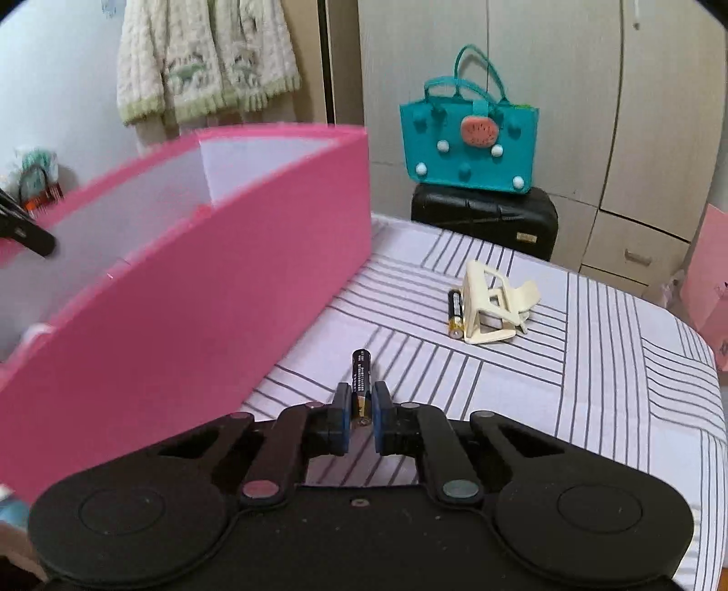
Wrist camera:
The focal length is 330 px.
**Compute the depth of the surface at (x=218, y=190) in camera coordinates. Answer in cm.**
32.1

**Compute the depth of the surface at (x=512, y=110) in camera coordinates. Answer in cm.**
55.3

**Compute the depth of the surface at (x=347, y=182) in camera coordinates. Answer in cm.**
21.7

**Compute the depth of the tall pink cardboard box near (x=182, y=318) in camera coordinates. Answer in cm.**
13.2

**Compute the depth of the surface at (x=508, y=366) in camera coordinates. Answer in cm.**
20.1

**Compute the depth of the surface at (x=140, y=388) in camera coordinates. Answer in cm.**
11.9

